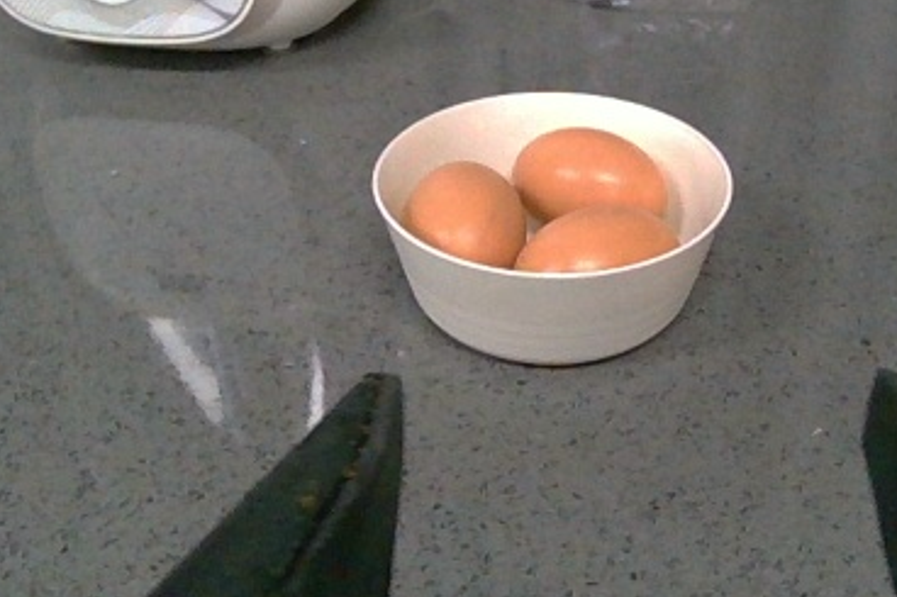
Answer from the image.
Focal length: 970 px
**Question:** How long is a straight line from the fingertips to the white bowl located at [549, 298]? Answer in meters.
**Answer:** Around 0.18 m to the white bowl located at [549, 298].

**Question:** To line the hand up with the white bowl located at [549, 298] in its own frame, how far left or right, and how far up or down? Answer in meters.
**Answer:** To center the white bowl located at [549, 298] on the tool axis, the gripper moves 0.01 m left and 0.10 m down.

